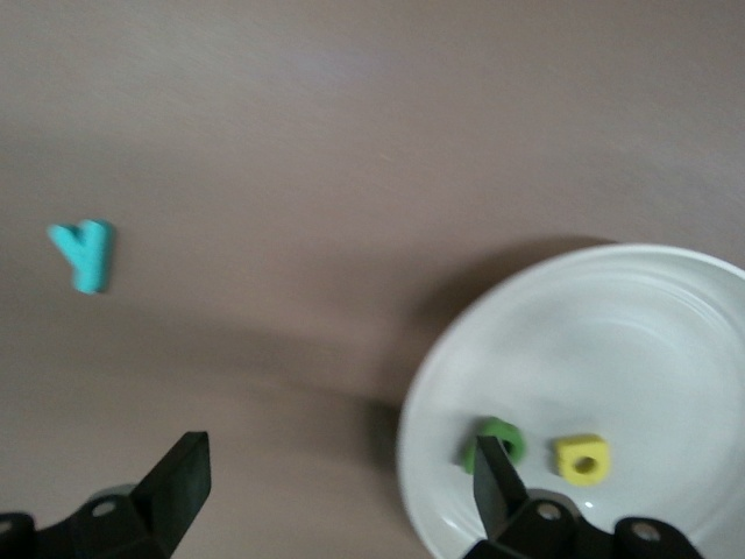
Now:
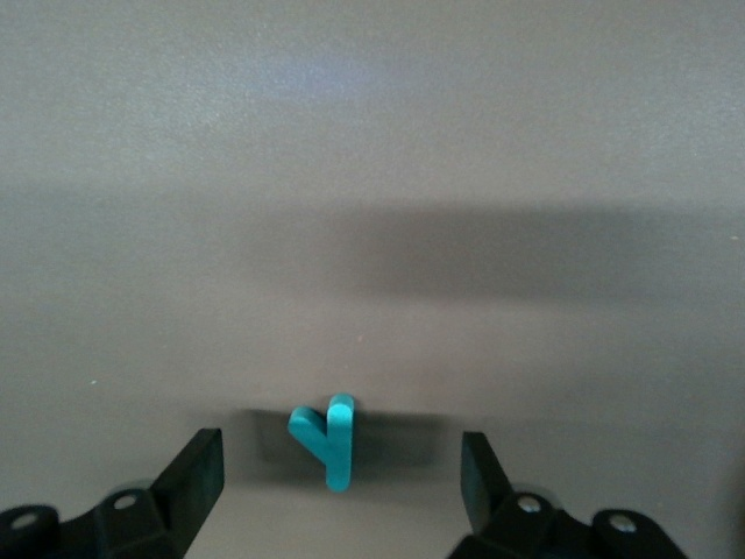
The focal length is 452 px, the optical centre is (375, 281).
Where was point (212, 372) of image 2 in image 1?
[2, 182]
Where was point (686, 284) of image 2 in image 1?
[351, 184]
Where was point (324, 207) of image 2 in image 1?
[103, 71]
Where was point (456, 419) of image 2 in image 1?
[183, 256]
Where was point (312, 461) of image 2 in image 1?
[72, 270]
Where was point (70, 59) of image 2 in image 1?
out of view
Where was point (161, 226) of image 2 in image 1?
out of view
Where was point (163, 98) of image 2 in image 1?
out of view
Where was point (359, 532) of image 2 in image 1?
[102, 336]
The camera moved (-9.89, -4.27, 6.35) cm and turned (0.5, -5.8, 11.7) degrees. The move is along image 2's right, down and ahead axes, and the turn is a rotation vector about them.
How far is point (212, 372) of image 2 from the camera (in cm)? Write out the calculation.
Match in image 1: (2, 182)
Lens distortion: small
Without the rotation = (2, 182) rotated by (-0.5, 5.8, -11.7) degrees = (63, 261)
Parallax in x = 63 − 212 = -149 px
Pixels from centre = 63 − 375 = -312 px
Depth = (focal length × move right − pixels from centre × move ahead) / parallax = (452 × (-9.89) − (-312) × 6.35) / (-149) = (-4470.28 − (-1981.2)) / (-149) = -2489.08 / (-149) = 16.7 cm
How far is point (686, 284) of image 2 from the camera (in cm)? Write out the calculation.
Match in image 1: (351, 184)
Lens distortion: small
Without the rotation = (351, 184) rotated by (-0.5, 5.8, -11.7) degrees = (378, 191)
Parallax in x = 378 − 686 = -308 px
Pixels from centre = 378 − 375 = 3 px
Depth = (focal length × move right − pixels from centre × move ahead) / parallax = (452 × (-9.89) − 3 × 6.35) / (-308) = (-4470.28 − 19.05) / (-308) = -4489.33 / (-308) = 14.6 cm
